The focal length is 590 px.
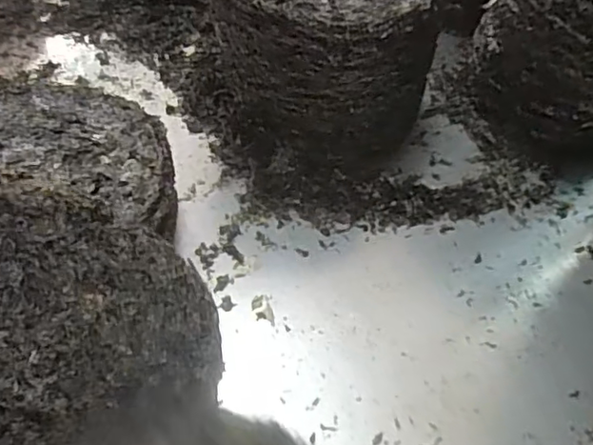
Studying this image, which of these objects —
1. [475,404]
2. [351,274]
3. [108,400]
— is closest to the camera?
[108,400]

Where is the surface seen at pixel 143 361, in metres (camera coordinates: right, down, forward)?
(-0.088, 0.078, 0.338)

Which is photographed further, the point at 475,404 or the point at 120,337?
the point at 475,404

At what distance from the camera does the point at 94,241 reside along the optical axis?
1.093ft

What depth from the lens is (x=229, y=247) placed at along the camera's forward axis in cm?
53.0

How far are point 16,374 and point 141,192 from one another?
0.19 metres

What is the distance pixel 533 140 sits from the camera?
615 millimetres

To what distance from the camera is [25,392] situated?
306 millimetres

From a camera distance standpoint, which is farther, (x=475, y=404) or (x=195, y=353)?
(x=475, y=404)

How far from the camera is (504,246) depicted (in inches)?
22.12

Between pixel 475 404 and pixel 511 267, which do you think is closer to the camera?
pixel 475 404

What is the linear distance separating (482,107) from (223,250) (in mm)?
327

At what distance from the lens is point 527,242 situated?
0.57m

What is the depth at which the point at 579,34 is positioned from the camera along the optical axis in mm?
508

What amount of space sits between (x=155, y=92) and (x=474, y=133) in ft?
1.13

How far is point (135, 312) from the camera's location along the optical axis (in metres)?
0.34

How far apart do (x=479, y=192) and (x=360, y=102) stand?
0.17m

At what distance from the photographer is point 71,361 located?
0.32 m

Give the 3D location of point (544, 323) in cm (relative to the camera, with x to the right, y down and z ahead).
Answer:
(20.3, 8.1, 52.5)

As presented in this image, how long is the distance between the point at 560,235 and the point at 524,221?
3.2cm

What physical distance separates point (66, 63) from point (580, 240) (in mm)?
560

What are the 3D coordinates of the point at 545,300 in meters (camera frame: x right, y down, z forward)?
(0.210, 0.064, 0.537)

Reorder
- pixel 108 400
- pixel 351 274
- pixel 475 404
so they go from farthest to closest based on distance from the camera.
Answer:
pixel 351 274, pixel 475 404, pixel 108 400
